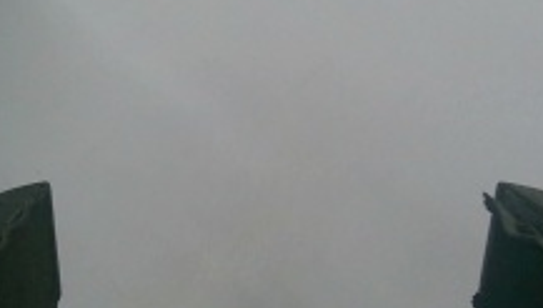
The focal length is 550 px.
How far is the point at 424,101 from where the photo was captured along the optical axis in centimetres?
20.6

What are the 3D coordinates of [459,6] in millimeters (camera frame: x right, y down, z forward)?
(78, -62, 240)

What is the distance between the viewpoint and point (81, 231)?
6.38 inches

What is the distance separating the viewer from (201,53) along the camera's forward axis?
209 mm

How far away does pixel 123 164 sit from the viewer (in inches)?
6.99

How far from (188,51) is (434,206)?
0.347 feet

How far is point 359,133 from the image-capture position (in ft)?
0.635

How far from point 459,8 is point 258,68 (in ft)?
0.307

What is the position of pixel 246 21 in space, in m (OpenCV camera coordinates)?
(-0.011, -0.054, 0.223)

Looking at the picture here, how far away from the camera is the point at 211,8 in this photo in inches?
8.87

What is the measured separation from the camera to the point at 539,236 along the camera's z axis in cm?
8.3

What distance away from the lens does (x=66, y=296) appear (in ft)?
0.494

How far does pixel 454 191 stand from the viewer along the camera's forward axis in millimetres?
184

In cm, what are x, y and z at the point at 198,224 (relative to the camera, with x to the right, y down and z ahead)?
(-2.3, 2.2, 16.8)

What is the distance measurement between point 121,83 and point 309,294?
102mm

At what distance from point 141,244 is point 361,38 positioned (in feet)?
0.396

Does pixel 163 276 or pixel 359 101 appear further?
pixel 359 101

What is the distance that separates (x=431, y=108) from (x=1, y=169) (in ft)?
0.497

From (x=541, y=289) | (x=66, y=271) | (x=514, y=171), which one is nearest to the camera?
(x=541, y=289)

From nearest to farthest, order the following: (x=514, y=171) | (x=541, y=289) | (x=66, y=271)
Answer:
(x=541, y=289), (x=66, y=271), (x=514, y=171)

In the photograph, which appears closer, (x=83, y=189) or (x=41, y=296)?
(x=41, y=296)

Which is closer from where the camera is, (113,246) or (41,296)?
(41,296)

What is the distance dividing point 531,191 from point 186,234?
10.1 centimetres
